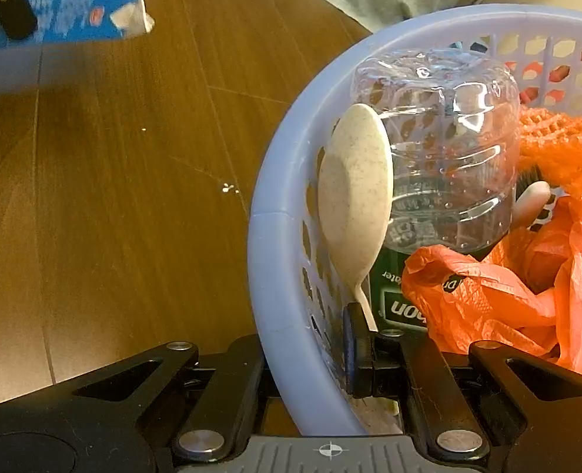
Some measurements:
In this picture, how far from the camera is pixel (278, 376)?

Along the camera's viewing axis, pixel (278, 376) is 8.7 cm out.

In this picture, how far from the camera is pixel (196, 83)?

Along the camera's viewing axis, pixel (196, 83) is 33.3 cm out.

In this picture, how far from the camera is pixel (184, 119)?

Along the camera's viewing axis, pixel (184, 119) is 30.1 cm out.

